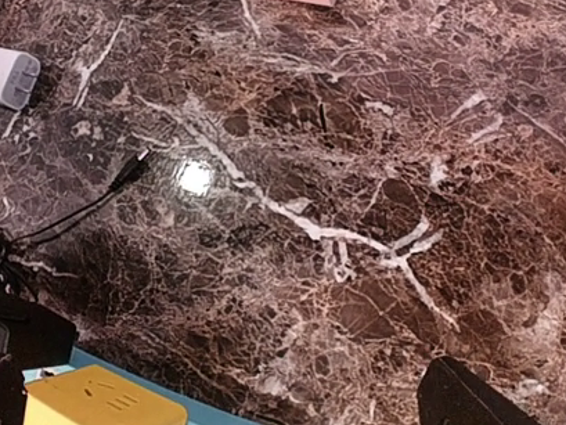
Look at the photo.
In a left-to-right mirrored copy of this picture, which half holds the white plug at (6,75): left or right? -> right
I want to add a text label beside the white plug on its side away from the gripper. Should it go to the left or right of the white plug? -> left
